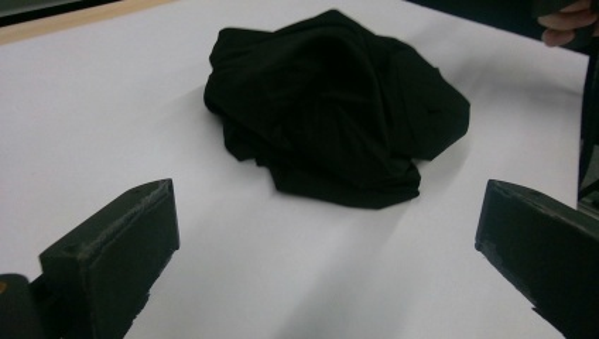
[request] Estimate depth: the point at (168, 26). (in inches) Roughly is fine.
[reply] roughly 15 in
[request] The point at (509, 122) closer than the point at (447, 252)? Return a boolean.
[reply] false
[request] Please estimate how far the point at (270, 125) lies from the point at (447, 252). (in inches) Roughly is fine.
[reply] roughly 5 in
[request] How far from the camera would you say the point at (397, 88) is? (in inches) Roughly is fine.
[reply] roughly 8 in
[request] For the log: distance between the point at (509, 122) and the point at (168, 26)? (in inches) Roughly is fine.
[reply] roughly 16 in
